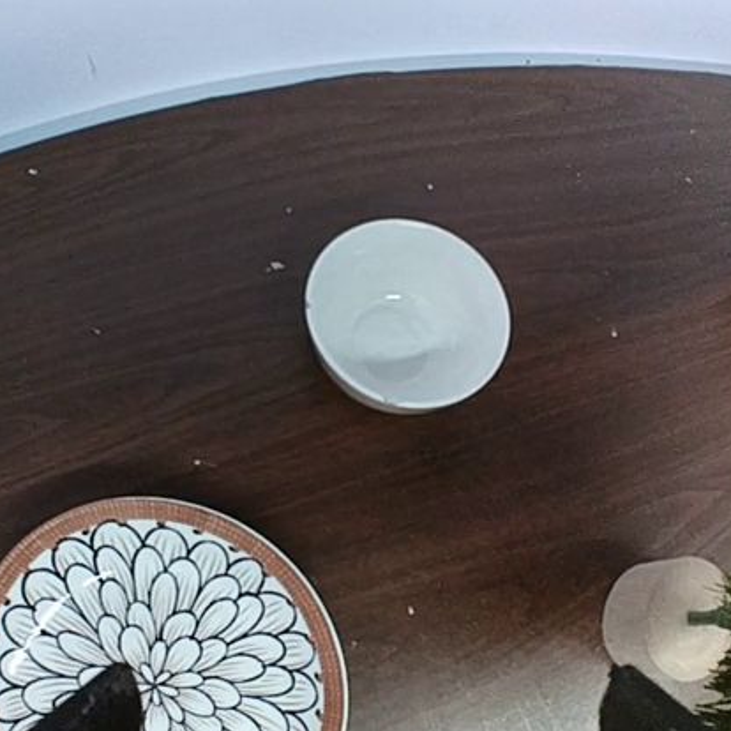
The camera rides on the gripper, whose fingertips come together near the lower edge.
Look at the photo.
**Left of the end effector or right of it, where's the white bowl @ [408, 318]?**
right

**Am I to the right of the plate @ [161, 587], meaning I should slide left? True or false?**
true

**Along the gripper's pointing direction, would the plate @ [161, 587] lie beyond a 7 centimetres advance? True or false?**
true

